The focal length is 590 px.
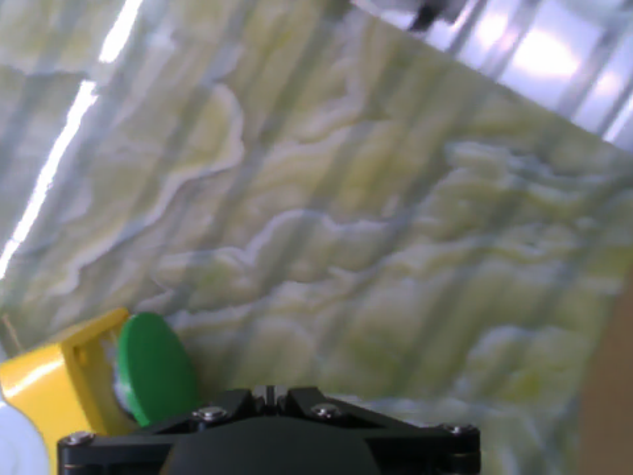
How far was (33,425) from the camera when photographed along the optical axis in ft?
0.791

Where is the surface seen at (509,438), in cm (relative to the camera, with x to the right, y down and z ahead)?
(9.5, 9.9, 30.3)

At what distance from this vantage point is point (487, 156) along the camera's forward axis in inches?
11.43

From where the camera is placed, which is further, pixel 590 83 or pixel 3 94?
pixel 3 94

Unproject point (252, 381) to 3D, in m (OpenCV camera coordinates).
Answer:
(-0.033, 0.075, 0.310)

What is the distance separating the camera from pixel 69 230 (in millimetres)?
309

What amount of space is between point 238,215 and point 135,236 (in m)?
0.056

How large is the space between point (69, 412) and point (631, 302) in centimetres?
25.1

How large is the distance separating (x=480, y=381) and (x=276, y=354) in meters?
0.102

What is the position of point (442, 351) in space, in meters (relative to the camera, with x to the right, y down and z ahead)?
(0.062, 0.057, 0.302)

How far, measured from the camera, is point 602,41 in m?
0.282

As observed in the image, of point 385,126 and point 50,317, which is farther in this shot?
point 50,317

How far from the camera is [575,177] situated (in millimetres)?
288

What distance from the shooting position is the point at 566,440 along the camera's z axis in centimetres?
30.2

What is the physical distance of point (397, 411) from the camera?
12.07 inches

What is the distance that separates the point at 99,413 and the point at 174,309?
0.075m

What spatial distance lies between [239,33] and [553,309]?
0.203m

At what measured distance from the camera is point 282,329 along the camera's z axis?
30.7 cm

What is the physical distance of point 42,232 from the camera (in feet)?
1.019

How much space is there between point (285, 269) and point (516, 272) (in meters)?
0.112
